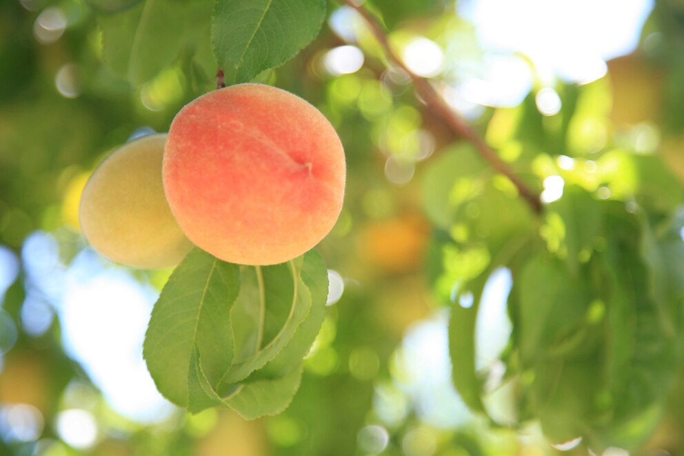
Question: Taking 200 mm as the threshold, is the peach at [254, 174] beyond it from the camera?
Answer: yes

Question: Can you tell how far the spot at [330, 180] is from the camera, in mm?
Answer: The camera is 397 mm from the spot at [330, 180].

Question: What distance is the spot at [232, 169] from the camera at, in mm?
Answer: Approximately 379 mm.

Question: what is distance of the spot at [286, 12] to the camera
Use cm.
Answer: Approximately 42.3 cm.

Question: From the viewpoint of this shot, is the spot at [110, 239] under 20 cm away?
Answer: no

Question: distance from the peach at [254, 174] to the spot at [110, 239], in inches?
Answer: Around 3.8 in, point to point.

